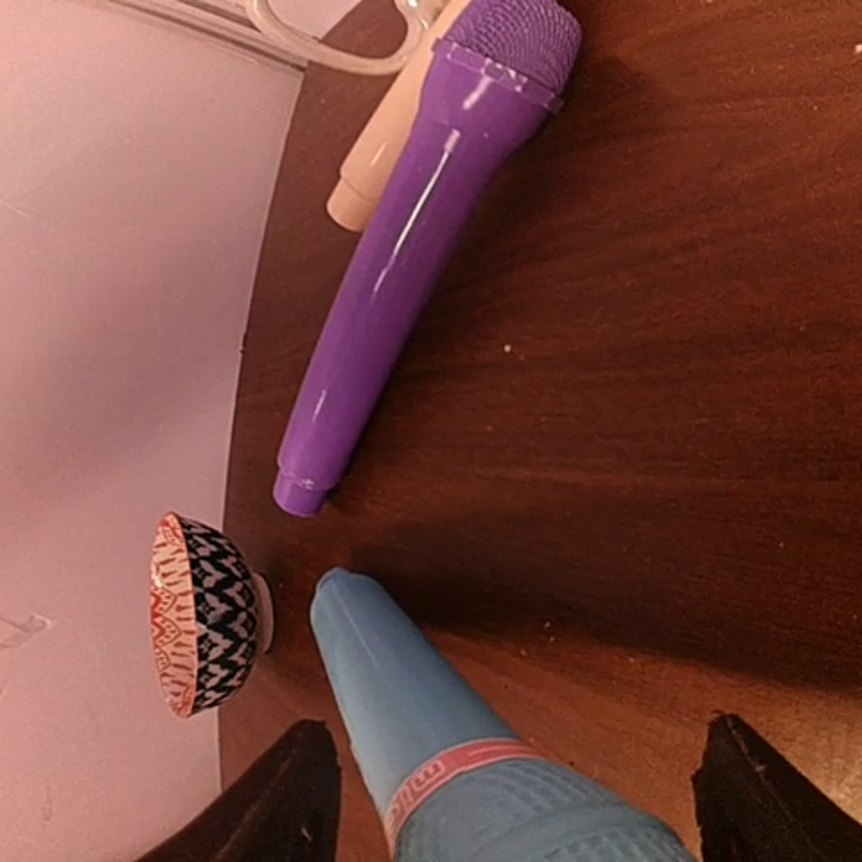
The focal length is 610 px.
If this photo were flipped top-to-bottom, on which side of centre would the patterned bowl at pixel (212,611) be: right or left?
left

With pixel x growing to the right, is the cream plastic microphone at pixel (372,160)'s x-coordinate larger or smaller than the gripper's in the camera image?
smaller

